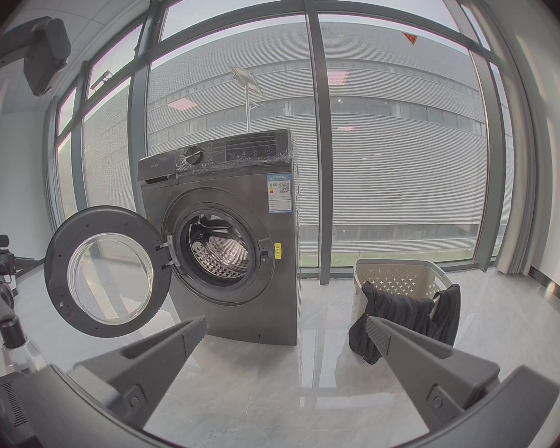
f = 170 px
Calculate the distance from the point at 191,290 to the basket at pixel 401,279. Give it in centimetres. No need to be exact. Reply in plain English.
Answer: The straight-line distance between the point at 191,290 and the basket at pixel 401,279 is 91 cm.
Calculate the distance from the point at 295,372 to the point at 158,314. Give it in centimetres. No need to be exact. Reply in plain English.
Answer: The straight-line distance between the point at 295,372 and the point at 158,314 is 86 cm.
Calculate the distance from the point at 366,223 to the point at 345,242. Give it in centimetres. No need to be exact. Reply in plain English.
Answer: The straight-line distance between the point at 366,223 and the point at 345,242 is 20 cm.
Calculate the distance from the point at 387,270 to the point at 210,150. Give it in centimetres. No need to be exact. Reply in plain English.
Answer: The straight-line distance between the point at 387,270 and the point at 210,150 is 83 cm.
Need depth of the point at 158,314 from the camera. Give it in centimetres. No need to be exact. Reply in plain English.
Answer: Seen from the camera, the point at 158,314 lies at a depth of 83 cm.
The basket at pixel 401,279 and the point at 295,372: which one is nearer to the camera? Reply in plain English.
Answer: Between the basket at pixel 401,279 and the point at 295,372, the one closer to the camera is the point at 295,372.
